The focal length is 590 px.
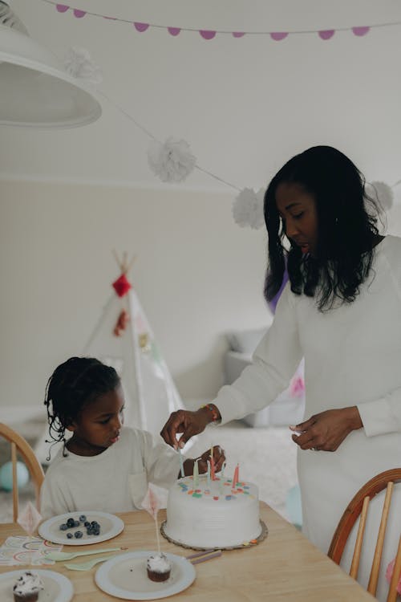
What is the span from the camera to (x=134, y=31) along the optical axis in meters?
2.81

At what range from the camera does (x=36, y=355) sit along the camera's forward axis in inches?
217

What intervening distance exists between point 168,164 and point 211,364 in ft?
13.3

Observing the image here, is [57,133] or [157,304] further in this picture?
[157,304]

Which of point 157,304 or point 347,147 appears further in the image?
point 157,304

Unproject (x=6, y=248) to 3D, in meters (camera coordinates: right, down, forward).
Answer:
(-1.76, -0.48, 5.38)

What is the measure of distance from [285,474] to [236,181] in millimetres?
2781

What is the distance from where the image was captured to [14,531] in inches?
49.6

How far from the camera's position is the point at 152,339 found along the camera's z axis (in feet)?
13.9

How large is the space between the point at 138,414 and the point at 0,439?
147cm

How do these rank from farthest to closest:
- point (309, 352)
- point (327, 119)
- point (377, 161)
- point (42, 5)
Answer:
point (377, 161) → point (327, 119) → point (42, 5) → point (309, 352)

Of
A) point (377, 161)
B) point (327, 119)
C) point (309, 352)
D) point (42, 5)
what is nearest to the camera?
point (309, 352)

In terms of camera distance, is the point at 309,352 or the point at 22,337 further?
the point at 22,337

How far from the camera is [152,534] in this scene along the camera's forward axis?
48.9 inches

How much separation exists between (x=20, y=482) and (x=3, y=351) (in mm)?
2081

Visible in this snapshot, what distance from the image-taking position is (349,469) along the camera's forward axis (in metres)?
1.33

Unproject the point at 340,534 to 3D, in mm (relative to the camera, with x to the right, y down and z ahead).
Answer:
(294, 491, 1246)

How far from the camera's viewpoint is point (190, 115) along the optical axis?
3969 mm

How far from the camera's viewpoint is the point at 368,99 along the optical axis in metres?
3.72

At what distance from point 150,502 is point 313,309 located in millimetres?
614

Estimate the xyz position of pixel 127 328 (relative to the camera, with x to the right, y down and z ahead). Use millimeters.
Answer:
(-510, 194, 4168)

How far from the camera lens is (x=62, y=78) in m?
0.95

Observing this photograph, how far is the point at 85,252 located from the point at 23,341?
1.00 meters
